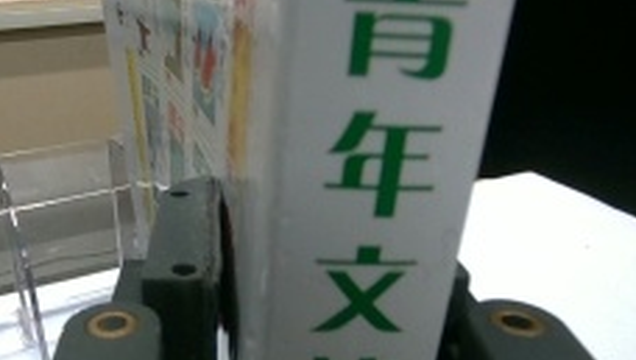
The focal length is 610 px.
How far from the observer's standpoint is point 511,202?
0.64 m

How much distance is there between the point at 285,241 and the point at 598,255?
549 millimetres

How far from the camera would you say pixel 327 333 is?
0.07 metres

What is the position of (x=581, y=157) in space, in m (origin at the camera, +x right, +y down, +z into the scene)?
(0.562, -0.048, 1.407)

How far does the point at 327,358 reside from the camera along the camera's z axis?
6.9 centimetres

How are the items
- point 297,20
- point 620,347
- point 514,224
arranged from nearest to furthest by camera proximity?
point 297,20, point 620,347, point 514,224

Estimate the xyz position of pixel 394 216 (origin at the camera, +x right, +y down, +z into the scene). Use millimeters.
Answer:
(8, 4, 64)

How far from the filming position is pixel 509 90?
1.53m

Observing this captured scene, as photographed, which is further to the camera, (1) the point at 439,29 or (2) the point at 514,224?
(2) the point at 514,224

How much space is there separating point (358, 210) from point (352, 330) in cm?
1.4

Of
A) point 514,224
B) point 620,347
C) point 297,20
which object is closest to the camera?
point 297,20

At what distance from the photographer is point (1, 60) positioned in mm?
1387

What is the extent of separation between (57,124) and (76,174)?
4.097 feet

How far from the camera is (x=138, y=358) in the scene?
63 mm

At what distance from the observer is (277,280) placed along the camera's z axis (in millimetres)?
64

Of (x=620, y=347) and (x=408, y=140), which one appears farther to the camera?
(x=620, y=347)

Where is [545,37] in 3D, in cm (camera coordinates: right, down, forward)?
(49.6, -31.6, 143.3)

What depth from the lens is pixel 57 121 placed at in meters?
1.53

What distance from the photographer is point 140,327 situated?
0.07 metres

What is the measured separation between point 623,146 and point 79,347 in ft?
4.64

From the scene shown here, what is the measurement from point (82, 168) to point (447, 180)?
0.39 m

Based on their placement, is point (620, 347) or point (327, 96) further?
point (620, 347)
